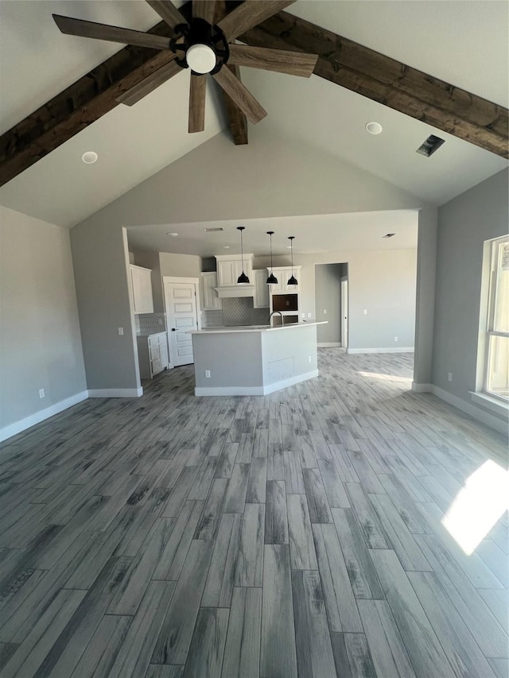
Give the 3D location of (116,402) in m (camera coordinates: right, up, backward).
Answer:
(-2.22, -1.02, -4.38)

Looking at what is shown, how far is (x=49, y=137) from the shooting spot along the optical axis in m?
2.53

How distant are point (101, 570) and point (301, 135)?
189 inches

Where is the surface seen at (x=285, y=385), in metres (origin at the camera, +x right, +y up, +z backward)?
(0.54, -0.81, -4.78)

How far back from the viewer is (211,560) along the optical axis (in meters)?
1.58

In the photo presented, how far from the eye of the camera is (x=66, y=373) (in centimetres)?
421

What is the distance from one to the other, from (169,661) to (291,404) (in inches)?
118

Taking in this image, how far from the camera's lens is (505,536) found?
1.69 metres

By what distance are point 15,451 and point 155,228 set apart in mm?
3473

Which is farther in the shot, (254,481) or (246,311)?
(246,311)

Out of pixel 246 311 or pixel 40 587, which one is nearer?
pixel 40 587

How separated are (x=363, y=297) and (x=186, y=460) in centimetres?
637

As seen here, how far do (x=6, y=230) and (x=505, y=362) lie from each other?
6151mm

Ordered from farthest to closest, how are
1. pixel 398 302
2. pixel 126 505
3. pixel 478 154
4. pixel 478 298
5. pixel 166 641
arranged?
pixel 398 302
pixel 478 298
pixel 478 154
pixel 126 505
pixel 166 641

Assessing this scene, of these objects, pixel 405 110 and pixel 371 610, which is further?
pixel 405 110

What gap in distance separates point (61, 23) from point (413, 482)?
382 cm

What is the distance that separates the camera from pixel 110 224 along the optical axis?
14.0 feet

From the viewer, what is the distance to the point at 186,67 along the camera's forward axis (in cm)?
171

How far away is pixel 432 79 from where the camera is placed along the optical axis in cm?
225

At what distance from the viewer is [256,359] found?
4.38 m

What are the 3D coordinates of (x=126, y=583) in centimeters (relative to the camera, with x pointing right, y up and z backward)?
(-69, -132, -147)

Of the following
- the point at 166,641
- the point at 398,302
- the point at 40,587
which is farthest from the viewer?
the point at 398,302

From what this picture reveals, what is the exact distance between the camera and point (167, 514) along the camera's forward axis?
1945 millimetres
